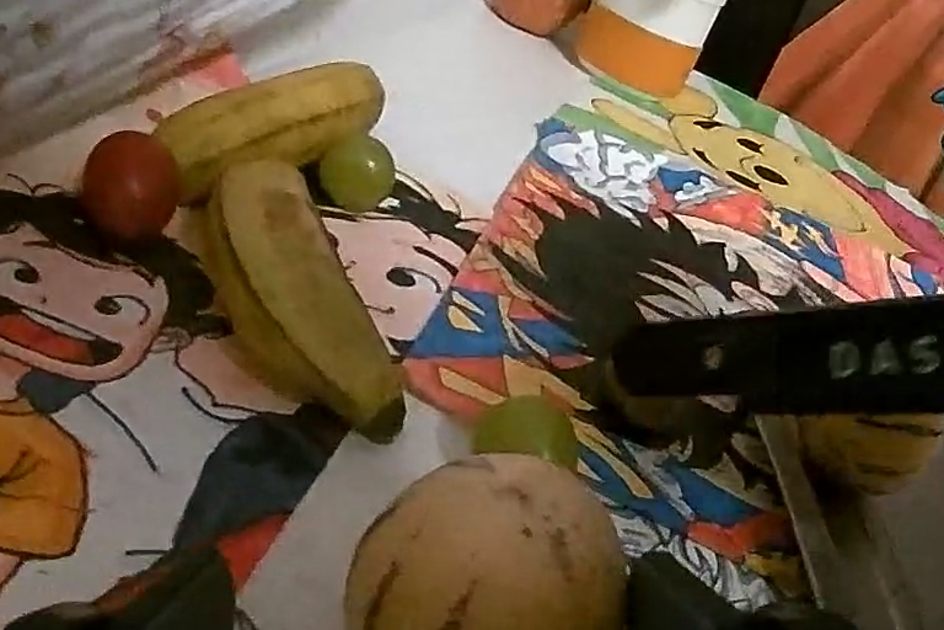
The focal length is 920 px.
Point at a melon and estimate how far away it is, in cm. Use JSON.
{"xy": [484, 585], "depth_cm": 13.8}
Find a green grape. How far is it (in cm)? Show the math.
Location: (355, 174)
Edges: (335, 144), (380, 204)
Span in pixels = sqrt((380 - 335)**2 + (204 - 144)**2) = 75 px
Actual span ~ 2.6 cm
Depth = focal length * actual span / span in pixels = 920 * 2.6 / 75 = 31.9 cm
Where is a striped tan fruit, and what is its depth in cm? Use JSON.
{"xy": [861, 452], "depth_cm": 25.0}
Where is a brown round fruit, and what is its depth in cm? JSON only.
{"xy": [129, 185], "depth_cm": 23.8}
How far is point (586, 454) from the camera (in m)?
0.24
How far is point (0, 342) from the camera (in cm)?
19.7
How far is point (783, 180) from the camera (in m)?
0.54
